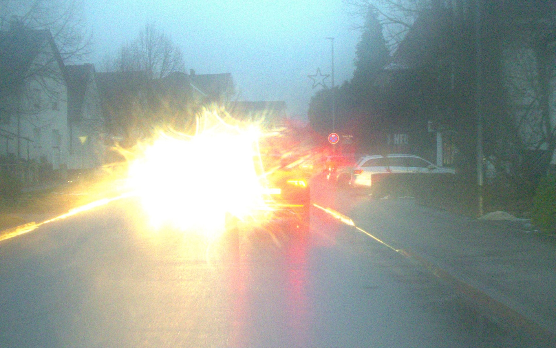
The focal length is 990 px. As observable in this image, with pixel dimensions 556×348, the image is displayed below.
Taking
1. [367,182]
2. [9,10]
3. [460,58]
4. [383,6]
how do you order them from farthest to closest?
[383,6]
[367,182]
[9,10]
[460,58]

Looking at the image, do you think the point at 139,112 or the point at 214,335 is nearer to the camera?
the point at 214,335

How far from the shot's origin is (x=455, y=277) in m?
12.2

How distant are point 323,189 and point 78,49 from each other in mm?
14590

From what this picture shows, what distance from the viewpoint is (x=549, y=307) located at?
31.0 feet

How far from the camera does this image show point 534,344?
8365 millimetres

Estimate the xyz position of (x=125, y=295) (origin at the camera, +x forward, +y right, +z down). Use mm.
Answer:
(11123, -1685, 1390)

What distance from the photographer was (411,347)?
27.1 feet

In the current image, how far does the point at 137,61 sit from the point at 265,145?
161ft

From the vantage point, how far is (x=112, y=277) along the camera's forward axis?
12.9 meters

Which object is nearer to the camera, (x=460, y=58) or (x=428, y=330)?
(x=428, y=330)

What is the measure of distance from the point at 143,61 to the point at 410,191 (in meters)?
37.1

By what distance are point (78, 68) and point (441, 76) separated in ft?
40.8

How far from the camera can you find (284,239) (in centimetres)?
1993

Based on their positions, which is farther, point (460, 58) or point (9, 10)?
point (9, 10)

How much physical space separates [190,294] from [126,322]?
1831mm

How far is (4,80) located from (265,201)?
1458 centimetres

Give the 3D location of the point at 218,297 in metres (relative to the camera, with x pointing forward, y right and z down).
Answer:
(10.82, -0.63, 1.38)

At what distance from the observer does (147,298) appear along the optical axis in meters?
10.8

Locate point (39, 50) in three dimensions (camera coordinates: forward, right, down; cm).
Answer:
(2933, -701, -350)

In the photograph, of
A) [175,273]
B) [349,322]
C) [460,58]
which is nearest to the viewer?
[349,322]

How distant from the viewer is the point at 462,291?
11.9 meters

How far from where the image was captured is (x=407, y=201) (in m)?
33.9
